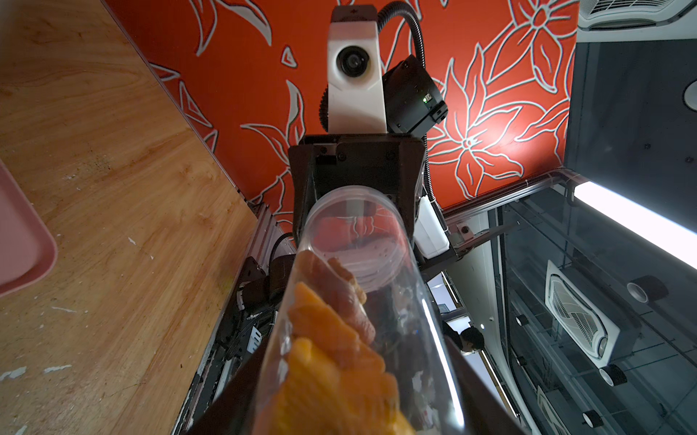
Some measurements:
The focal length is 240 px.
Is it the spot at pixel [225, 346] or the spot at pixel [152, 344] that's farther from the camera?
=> the spot at pixel [225, 346]
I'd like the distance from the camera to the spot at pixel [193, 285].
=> 40.8 cm
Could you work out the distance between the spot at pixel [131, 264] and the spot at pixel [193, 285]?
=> 10.1 cm
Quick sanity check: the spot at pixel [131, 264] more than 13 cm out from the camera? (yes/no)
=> yes
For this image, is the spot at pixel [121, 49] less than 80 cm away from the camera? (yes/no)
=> yes
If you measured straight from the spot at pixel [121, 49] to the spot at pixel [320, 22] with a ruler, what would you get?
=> 37.9 cm
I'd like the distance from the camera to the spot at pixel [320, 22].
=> 54.3 cm
